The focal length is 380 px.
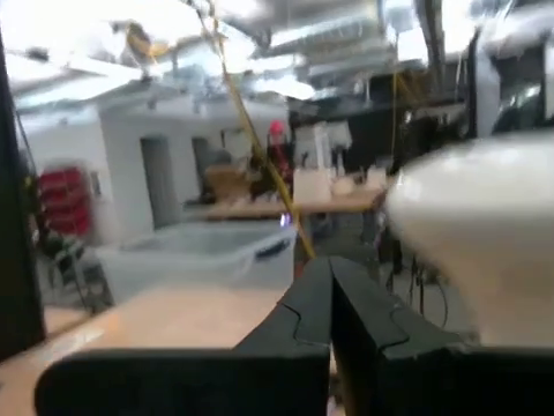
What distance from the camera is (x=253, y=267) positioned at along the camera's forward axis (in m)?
0.79

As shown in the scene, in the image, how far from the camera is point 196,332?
0.84 metres

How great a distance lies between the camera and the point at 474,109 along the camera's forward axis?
82.4cm

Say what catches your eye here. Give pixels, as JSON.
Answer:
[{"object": "globe", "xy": [534, 231]}]

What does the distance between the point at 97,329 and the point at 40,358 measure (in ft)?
0.51

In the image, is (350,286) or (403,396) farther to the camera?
(350,286)

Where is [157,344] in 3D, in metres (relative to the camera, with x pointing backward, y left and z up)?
(-0.876, 0.276, -0.318)

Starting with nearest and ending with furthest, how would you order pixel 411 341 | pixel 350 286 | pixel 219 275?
pixel 411 341, pixel 350 286, pixel 219 275

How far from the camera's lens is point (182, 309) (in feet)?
2.80

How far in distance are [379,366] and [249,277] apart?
29.12 inches

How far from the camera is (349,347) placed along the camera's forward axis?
0.08 metres

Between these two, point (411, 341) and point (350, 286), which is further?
point (350, 286)

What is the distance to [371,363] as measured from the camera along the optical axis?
63 mm

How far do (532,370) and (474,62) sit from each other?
962 millimetres

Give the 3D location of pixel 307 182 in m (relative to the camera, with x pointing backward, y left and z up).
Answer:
(-2.382, -0.198, 0.164)

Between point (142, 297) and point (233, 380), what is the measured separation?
2.908 ft

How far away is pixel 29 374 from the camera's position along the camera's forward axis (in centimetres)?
87.5

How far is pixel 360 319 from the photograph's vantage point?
0.07 metres
